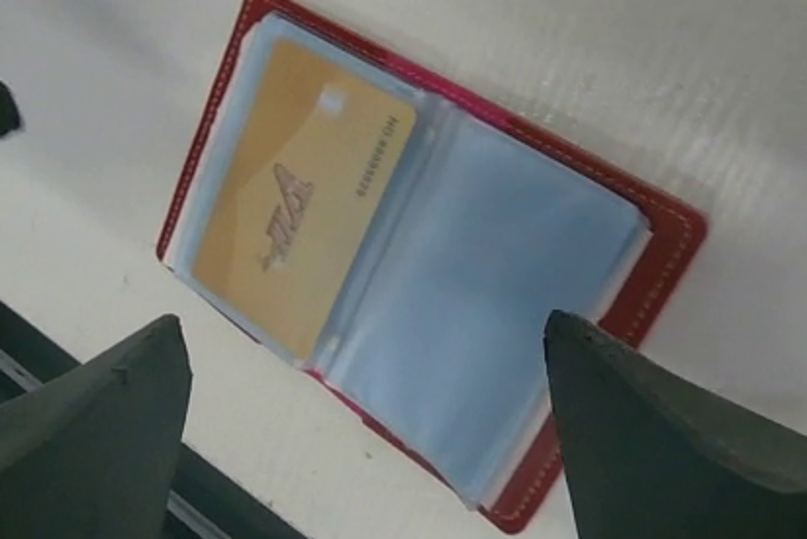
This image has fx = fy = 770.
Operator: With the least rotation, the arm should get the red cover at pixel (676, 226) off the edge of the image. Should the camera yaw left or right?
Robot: left
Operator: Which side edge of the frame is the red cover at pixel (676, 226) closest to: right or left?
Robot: right
